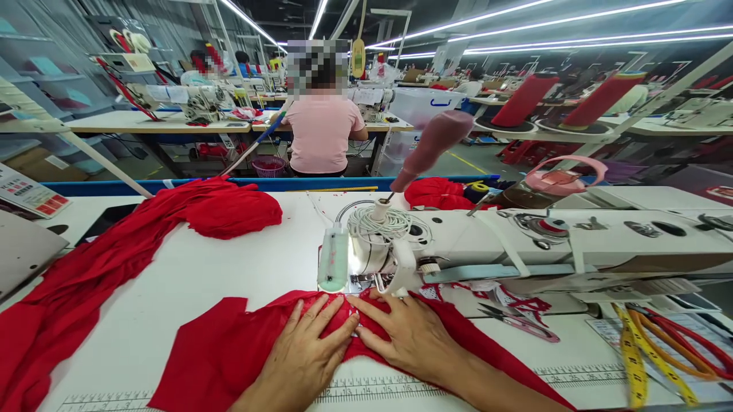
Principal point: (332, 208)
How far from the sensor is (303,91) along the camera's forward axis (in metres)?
1.282

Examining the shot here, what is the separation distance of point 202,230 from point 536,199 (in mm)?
815

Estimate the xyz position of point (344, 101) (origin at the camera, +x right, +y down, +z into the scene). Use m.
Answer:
(0.054, -0.655, 0.840)

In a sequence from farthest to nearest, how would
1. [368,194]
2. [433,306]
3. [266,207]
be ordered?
1. [368,194]
2. [266,207]
3. [433,306]

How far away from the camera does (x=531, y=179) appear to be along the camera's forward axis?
414 millimetres

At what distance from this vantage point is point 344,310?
30.1 cm

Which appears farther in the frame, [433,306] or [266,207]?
[266,207]

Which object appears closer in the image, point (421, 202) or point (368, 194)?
point (421, 202)

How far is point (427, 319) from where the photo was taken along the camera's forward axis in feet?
0.821

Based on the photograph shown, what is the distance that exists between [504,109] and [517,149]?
314.4 cm

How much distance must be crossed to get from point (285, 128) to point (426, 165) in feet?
3.607

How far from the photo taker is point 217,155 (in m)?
1.633

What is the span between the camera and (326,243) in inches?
7.33

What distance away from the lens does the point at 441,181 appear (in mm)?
479

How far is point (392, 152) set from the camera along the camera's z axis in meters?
1.637

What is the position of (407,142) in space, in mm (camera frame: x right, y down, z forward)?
(631, -732, 1530)

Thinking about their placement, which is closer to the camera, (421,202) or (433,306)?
(433,306)

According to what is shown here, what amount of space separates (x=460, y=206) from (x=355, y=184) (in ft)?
1.201

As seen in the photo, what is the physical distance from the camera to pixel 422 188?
0.473 m

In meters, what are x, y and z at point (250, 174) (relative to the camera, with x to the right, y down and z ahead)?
(-0.795, -0.436, 1.764)

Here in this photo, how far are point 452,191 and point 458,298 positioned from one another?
0.306 meters

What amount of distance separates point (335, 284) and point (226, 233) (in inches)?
13.34

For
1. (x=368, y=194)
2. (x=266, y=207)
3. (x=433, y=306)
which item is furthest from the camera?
(x=368, y=194)
